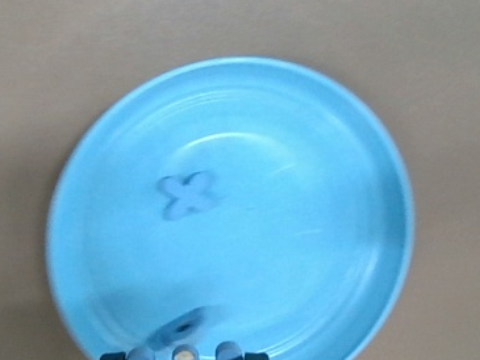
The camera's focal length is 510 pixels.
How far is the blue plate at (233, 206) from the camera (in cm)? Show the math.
Actual size ≈ 19.5 cm
Opposite edges: (62, 175), (405, 271)
Apparent size = sqrt((405 - 62)^2 + (271 - 175)^2) = 356 px
Depth = focal length * actual size / apparent size = 510 * 19.5 / 356 = 27.9 cm
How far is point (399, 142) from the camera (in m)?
0.301
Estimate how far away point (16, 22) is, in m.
0.251
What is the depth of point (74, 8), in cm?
25.4
